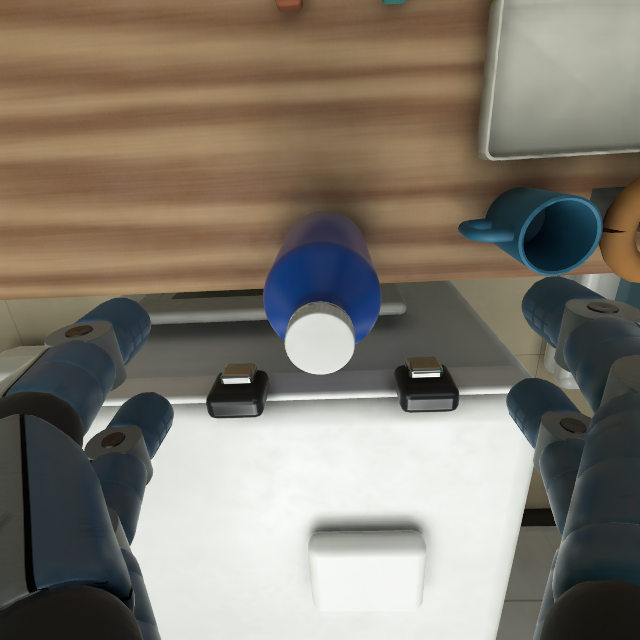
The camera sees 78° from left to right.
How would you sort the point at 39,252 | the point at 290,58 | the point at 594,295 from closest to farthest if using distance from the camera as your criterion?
the point at 594,295
the point at 290,58
the point at 39,252

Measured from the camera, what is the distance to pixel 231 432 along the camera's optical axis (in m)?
0.45

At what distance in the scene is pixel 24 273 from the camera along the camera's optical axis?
453 millimetres

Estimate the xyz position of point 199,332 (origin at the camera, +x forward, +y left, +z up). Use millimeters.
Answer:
(602, 184, -19)

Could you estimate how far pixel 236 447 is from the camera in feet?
1.51

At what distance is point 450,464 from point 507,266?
0.777 ft

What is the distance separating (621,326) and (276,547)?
1.809 feet

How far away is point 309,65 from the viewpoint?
36.2 centimetres

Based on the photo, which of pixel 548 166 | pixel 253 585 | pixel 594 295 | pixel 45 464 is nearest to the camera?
pixel 45 464

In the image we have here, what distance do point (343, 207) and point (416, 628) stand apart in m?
0.63

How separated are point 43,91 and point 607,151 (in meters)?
0.53

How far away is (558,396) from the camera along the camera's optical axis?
0.13 metres

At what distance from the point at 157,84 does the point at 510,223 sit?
0.35m

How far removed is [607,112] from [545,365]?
1130mm

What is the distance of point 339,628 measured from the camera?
1.975 ft

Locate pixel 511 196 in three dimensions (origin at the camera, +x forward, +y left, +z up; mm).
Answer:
(377, -184, 118)

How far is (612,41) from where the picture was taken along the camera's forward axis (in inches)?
13.66

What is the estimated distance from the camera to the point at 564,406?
12.1 centimetres

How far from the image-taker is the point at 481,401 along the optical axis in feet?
1.43

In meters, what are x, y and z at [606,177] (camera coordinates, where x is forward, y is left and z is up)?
(0.395, -0.288, 0.143)

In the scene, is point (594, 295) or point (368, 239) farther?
point (368, 239)

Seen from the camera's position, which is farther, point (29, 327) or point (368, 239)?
point (29, 327)

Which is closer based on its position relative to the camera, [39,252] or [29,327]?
[39,252]
